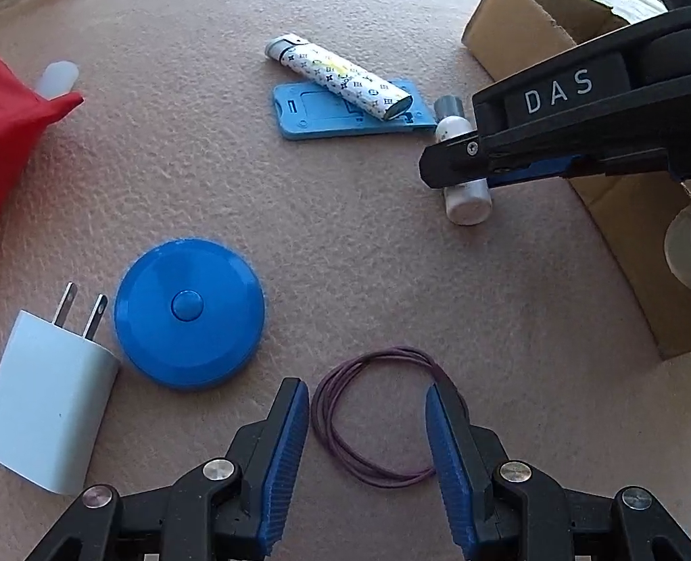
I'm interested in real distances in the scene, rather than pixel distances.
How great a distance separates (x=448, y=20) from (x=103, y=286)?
29.5 cm

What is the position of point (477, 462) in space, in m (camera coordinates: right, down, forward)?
(0.027, 0.038, 0.078)

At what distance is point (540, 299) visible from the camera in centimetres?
17.5

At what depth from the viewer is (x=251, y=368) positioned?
0.134 meters

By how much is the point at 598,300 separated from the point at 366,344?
0.128 metres

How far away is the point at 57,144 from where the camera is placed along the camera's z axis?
0.149 meters

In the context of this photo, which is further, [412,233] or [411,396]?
[412,233]

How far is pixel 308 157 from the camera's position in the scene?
0.576ft

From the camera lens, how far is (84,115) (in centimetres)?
15.8

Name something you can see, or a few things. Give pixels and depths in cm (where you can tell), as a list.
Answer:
- blue round tape measure (188, 309): 12.3 cm
- purple rubber band (322, 425)

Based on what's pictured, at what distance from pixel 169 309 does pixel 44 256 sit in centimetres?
6.4

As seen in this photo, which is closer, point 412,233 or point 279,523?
point 279,523

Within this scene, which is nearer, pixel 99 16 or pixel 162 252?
pixel 162 252

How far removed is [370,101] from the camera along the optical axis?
0.176 metres

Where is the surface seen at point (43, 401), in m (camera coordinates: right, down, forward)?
(-0.086, 0.034, 0.092)

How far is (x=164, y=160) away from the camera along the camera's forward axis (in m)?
0.159

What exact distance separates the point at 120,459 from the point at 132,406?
0.060ft

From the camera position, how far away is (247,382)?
131mm
